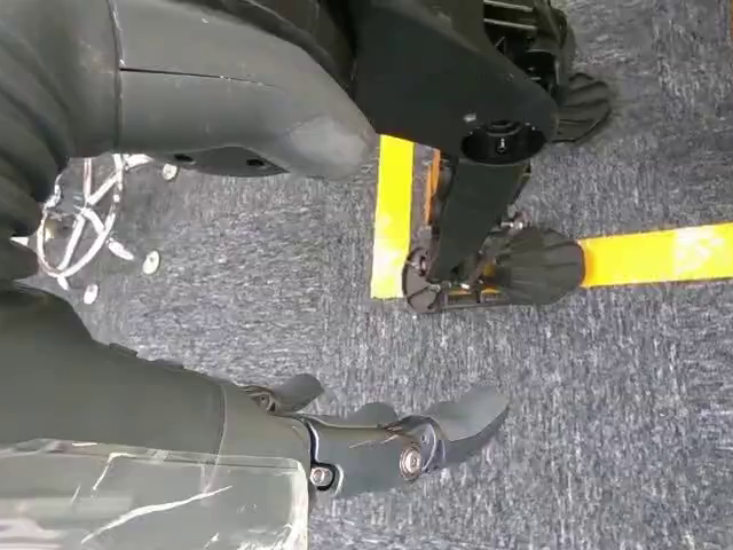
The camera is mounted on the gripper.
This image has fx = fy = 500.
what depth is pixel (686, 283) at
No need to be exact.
around 55 centimetres
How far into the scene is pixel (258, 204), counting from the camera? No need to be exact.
around 93 centimetres
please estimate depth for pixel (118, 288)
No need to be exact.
around 108 centimetres
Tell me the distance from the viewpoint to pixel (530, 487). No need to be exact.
around 58 centimetres
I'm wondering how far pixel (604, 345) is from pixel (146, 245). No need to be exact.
around 91 centimetres
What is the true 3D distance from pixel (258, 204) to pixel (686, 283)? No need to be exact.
around 70 centimetres
